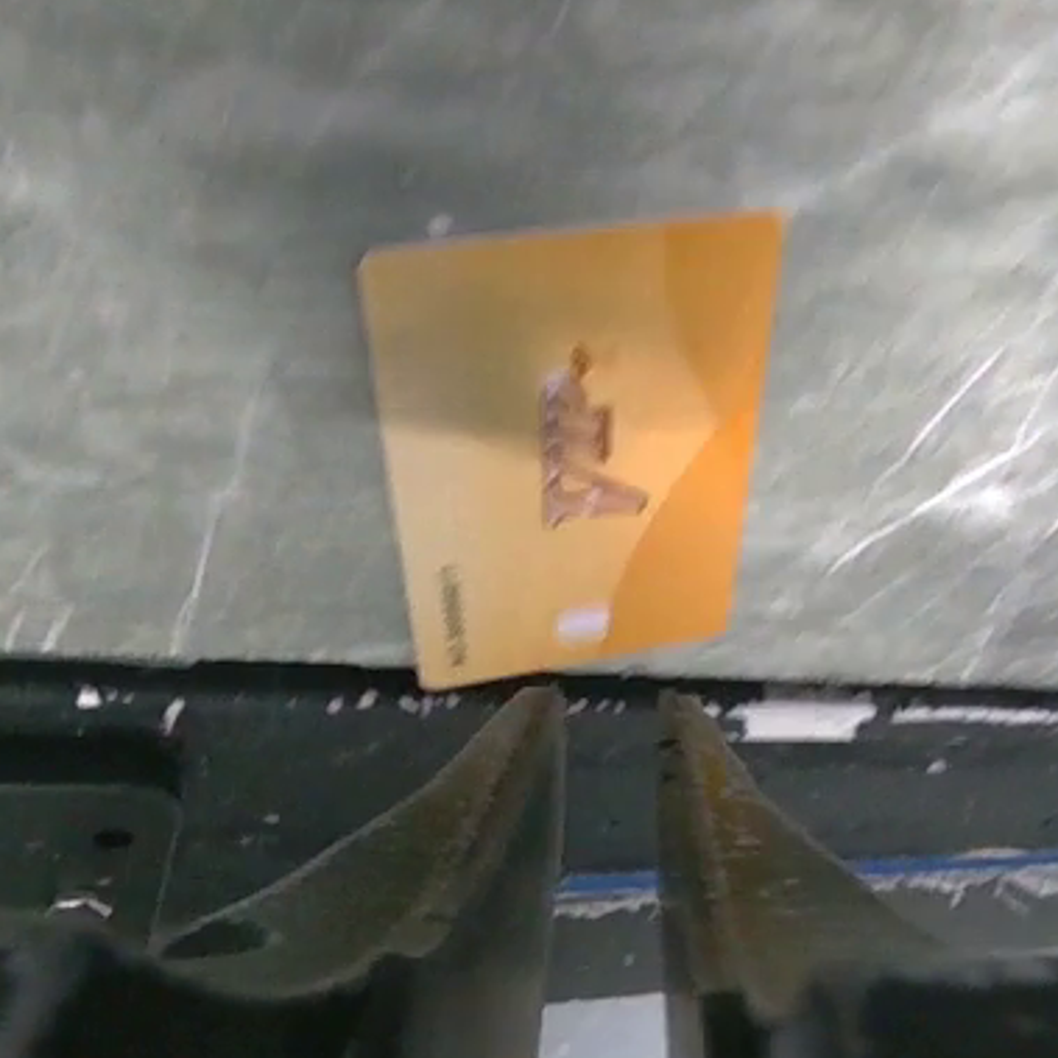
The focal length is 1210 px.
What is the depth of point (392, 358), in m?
0.155
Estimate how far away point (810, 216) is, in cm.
15.6
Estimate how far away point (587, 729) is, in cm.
22.7
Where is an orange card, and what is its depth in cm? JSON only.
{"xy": [565, 341], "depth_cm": 16.0}
